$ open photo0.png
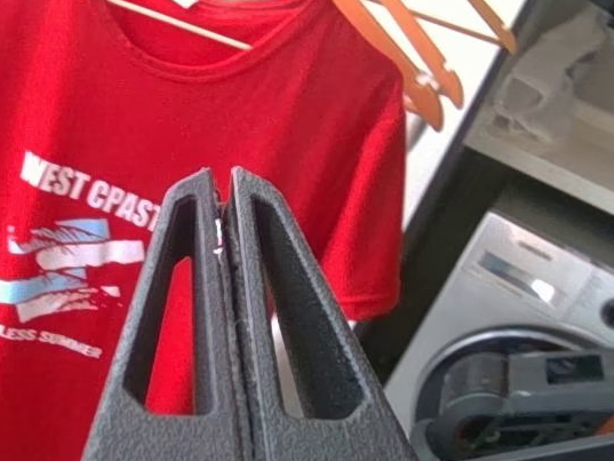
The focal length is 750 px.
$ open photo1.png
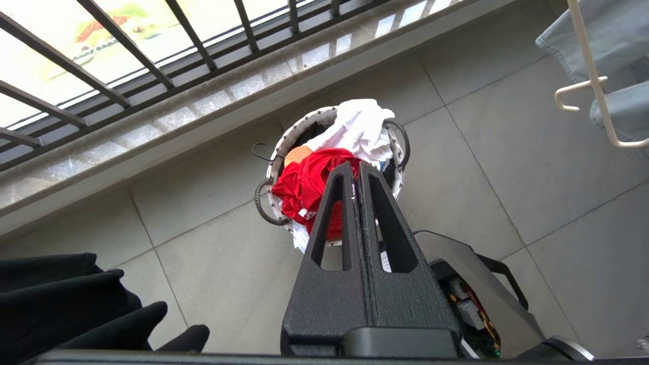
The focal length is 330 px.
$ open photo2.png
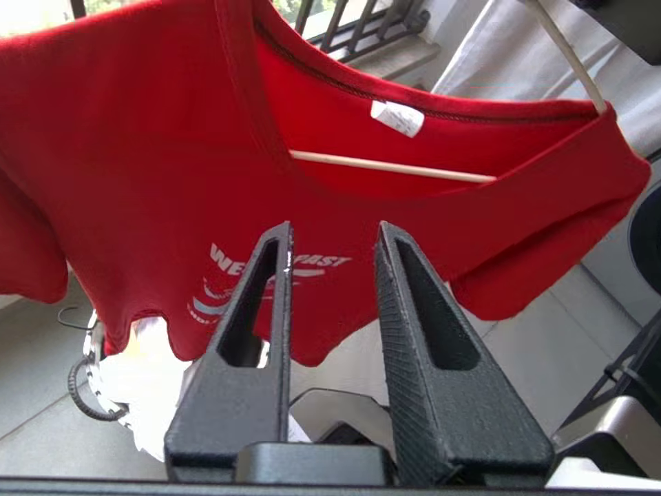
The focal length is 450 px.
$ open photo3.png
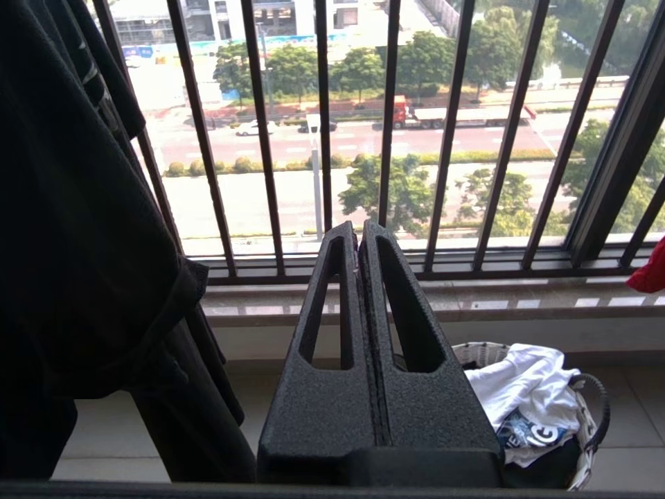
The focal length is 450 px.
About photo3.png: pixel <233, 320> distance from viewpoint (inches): 47.8
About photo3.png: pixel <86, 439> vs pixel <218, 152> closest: pixel <218, 152>
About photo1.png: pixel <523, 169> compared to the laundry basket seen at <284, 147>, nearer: laundry basket seen at <284, 147>
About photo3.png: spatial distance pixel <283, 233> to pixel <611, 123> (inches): 32.1
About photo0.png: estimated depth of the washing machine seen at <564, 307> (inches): 61.7
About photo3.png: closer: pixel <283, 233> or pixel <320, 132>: pixel <320, 132>
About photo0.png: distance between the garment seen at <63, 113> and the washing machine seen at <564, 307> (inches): 46.7
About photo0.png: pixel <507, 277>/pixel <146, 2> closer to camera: pixel <146, 2>
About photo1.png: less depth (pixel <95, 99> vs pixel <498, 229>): pixel <95, 99>
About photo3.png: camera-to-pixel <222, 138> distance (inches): 39.9
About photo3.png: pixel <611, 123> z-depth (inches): 41.0
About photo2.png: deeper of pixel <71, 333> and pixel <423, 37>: pixel <423, 37>
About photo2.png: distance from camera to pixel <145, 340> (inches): 34.1
